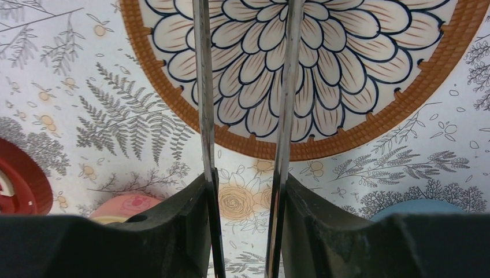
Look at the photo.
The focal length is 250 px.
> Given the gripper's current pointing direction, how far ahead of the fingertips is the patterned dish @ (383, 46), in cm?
7.1
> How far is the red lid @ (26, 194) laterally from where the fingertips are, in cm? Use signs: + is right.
-23.0
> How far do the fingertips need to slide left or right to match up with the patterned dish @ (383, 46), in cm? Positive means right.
9.1
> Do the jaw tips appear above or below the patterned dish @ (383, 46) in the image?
below
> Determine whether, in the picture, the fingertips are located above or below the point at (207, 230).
above
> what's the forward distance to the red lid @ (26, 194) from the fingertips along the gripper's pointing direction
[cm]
4.1
